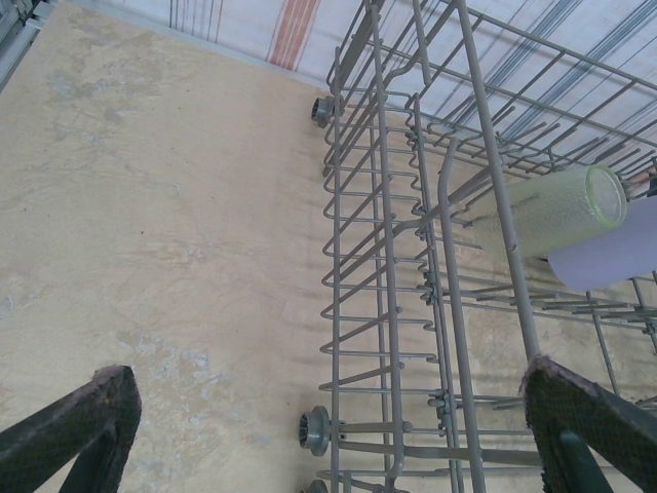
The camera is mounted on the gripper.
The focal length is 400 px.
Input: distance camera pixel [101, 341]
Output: 302 millimetres.
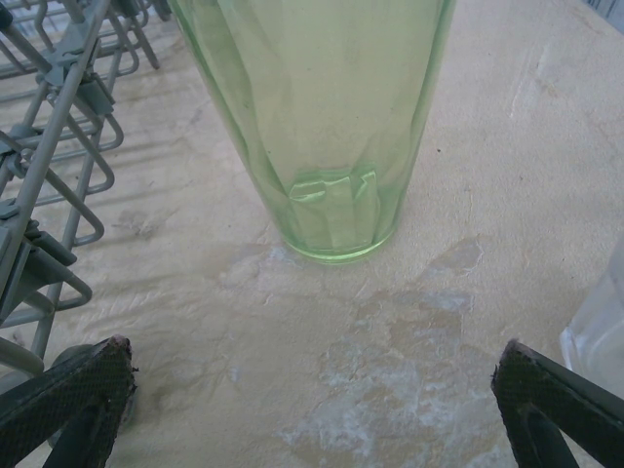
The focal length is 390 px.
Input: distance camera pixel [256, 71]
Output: 92 millimetres.
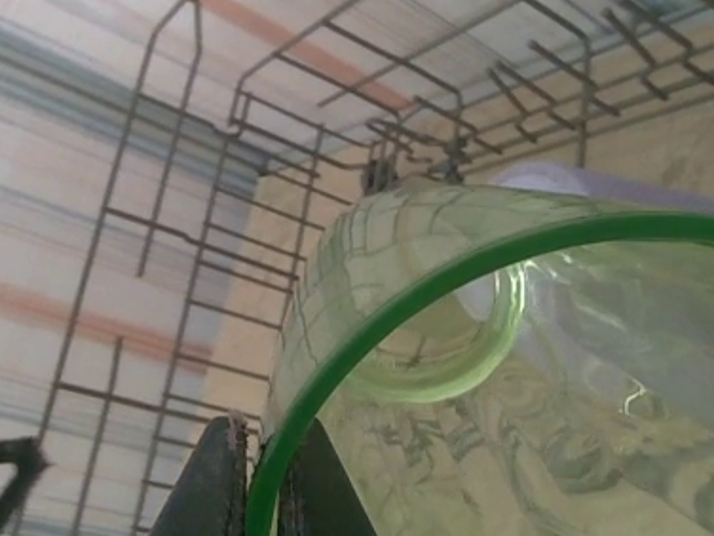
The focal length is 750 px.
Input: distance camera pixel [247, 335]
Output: 800 millimetres.
